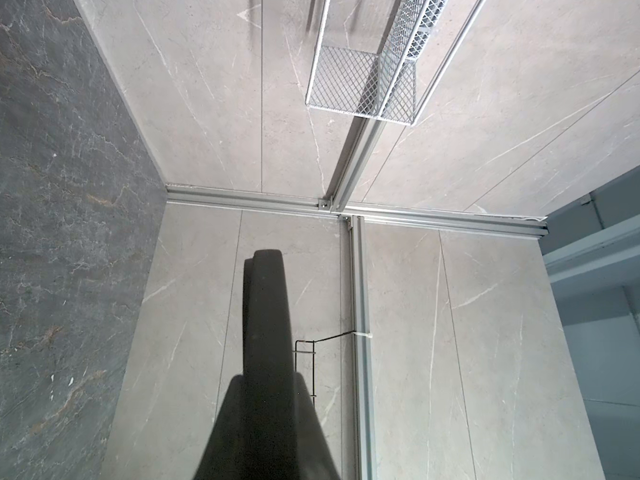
For the point at [5, 345] versus the point at [241, 415], closer to the camera is the point at [241, 415].
From the lens, the point at [179, 248] is about seventy-four centimetres away.
Measured point to point, the point at [145, 126] and the point at [473, 429] are eighty-six centimetres apart.
